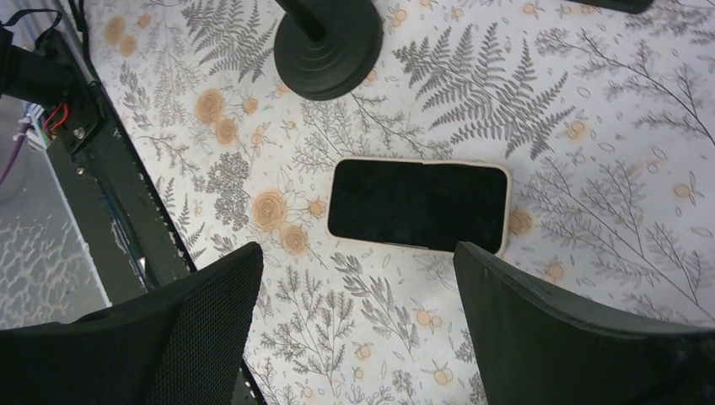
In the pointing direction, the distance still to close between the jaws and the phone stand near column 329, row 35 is 10.0 in.
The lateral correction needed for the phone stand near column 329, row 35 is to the left.
